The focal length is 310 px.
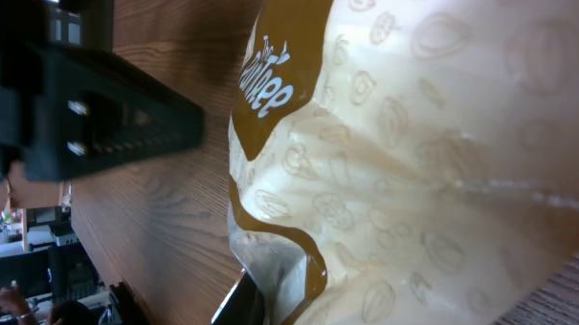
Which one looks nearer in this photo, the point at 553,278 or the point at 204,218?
the point at 553,278

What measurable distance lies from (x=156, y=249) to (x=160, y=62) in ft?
0.752

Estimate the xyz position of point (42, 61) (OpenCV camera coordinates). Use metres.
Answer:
(-0.122, -0.050, 0.149)

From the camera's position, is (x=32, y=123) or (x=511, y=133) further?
(x=32, y=123)

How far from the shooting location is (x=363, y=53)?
0.139 metres

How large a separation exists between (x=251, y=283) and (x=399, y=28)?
0.389ft

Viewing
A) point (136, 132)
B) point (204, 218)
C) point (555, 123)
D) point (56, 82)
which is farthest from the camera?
point (204, 218)

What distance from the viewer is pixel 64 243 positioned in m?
3.469

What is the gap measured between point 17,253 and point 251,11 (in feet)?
14.300

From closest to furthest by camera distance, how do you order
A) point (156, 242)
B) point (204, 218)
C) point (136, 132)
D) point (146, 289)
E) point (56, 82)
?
point (56, 82)
point (136, 132)
point (204, 218)
point (156, 242)
point (146, 289)

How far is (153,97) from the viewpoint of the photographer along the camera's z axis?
169 mm

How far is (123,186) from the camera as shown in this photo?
0.466 m

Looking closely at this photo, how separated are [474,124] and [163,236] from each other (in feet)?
1.138

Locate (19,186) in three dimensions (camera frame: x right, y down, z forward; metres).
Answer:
(-0.637, 0.058, 0.710)

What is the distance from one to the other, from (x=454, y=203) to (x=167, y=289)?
347 millimetres

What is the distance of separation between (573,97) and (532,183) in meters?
0.033

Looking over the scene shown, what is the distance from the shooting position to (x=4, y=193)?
2.283ft

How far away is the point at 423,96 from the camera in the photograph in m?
0.135

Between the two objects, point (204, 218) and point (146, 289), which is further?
point (146, 289)

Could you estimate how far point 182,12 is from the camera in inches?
12.52

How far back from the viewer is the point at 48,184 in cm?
75.1

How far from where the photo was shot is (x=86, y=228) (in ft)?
2.128

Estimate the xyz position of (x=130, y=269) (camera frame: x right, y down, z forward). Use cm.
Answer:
(-23.9, 16.1, 45.7)
